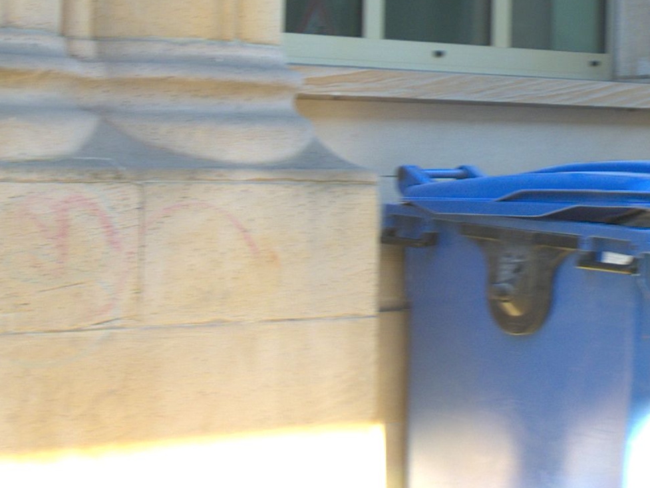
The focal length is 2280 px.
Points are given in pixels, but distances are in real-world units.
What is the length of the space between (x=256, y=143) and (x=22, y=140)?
0.72 metres

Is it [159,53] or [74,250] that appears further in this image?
[159,53]

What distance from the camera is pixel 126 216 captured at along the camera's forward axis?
213 inches

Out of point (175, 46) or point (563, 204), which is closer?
point (175, 46)

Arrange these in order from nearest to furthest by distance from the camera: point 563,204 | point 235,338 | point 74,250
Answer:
point 74,250
point 235,338
point 563,204

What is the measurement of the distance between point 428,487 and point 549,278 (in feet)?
2.75

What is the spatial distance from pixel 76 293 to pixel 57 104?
1.45ft

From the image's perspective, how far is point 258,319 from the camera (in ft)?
18.7

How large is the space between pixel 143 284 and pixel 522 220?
4.13 ft

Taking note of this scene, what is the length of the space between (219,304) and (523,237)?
978mm

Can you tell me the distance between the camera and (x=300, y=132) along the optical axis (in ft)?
19.4

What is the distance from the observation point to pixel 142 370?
17.9ft

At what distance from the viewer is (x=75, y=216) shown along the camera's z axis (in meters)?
5.31

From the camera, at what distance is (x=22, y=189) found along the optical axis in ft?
17.2

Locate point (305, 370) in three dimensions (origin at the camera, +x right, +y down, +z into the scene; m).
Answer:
(-0.05, 0.32, 5.83)

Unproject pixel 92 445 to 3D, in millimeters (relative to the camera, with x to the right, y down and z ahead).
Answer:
(-548, 471, 5370)

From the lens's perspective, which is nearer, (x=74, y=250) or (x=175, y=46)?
(x=74, y=250)

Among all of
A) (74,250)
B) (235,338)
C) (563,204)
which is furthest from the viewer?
(563,204)

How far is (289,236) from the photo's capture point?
5772 millimetres

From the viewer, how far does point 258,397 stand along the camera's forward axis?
5690 millimetres

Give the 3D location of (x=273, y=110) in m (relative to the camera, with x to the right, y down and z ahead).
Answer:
(-0.13, -0.34, 5.78)

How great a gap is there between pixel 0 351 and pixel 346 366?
1.06m

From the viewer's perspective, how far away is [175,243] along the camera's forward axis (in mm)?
5518
